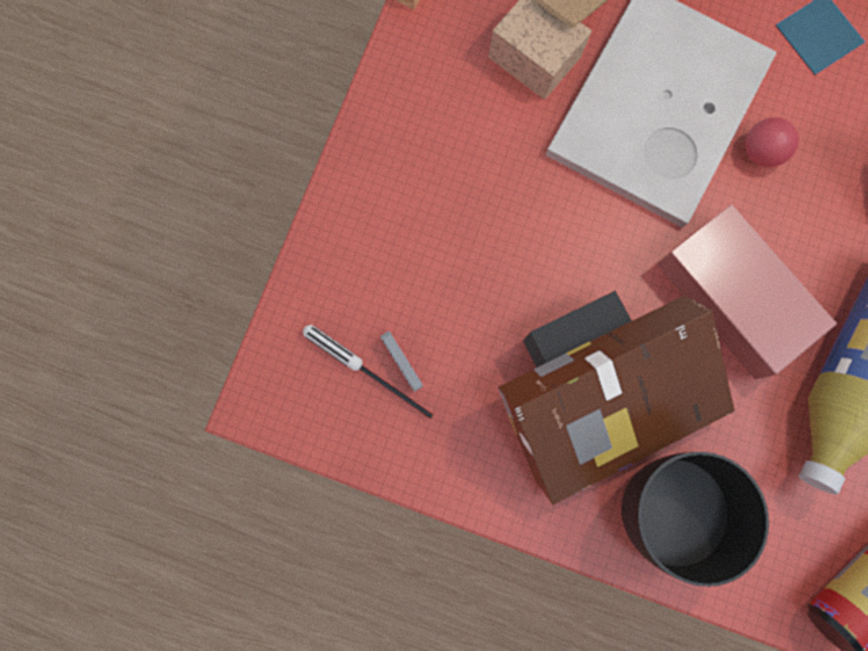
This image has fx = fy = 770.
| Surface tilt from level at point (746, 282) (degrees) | 0 |
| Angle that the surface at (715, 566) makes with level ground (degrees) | 85 |
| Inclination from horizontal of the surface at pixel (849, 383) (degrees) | 44 |
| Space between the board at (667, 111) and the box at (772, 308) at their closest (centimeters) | 1.0 |
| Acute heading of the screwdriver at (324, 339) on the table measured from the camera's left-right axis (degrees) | 35 |
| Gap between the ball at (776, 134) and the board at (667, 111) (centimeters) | 1.0 |
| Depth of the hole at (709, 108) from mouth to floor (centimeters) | 1.1 |
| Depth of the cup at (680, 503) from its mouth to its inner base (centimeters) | 6.3 |
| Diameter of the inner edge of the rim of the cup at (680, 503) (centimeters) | 9.3 |
